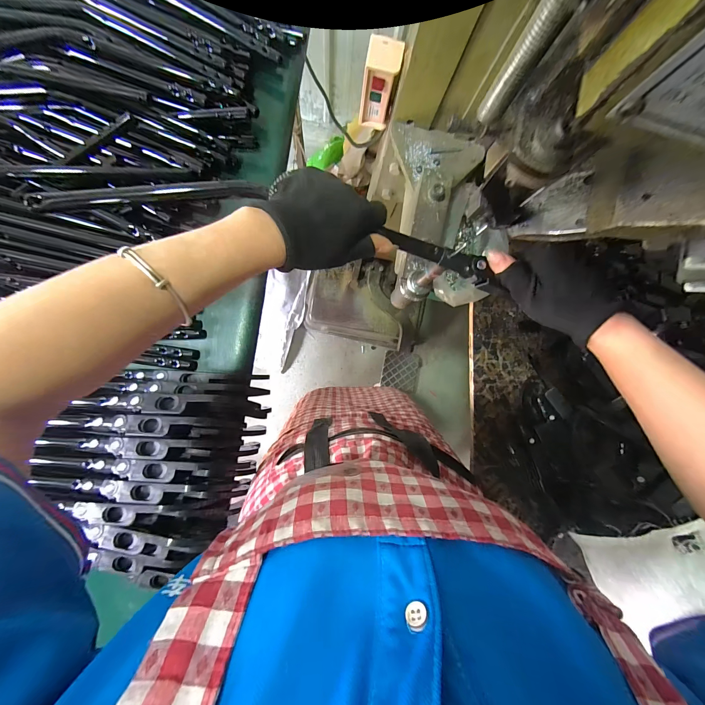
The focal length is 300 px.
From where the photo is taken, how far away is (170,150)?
43.4cm

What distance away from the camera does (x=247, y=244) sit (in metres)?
0.237

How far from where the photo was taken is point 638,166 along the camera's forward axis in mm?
158

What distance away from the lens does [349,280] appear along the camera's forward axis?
115.1 cm

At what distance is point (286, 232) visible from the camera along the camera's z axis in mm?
246

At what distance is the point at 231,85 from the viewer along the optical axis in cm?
45.4

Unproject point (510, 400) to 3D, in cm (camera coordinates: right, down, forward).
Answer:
(28.2, 8.7, 53.9)

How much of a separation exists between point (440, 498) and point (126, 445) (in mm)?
391

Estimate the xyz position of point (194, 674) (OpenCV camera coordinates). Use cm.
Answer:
(-6.1, 12.5, 11.7)

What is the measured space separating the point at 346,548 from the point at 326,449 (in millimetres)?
220

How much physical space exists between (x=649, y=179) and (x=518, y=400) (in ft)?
1.470

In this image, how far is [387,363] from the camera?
1.139m

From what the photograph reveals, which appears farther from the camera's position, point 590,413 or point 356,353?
point 356,353

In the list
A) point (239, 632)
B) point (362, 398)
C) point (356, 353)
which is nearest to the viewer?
point (239, 632)

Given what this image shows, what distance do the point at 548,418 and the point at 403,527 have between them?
0.485 m

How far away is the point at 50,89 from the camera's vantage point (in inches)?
16.49

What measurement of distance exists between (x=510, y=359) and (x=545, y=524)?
11.37 inches

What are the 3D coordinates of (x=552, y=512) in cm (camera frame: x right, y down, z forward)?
(34.3, 27.5, 51.8)

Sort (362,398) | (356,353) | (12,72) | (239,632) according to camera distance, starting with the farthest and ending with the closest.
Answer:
(356,353)
(362,398)
(12,72)
(239,632)

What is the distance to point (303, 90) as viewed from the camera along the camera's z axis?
45.63 inches

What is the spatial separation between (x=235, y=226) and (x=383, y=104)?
0.408 meters

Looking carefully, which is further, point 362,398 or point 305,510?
point 362,398

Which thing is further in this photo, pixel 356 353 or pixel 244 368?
pixel 356 353
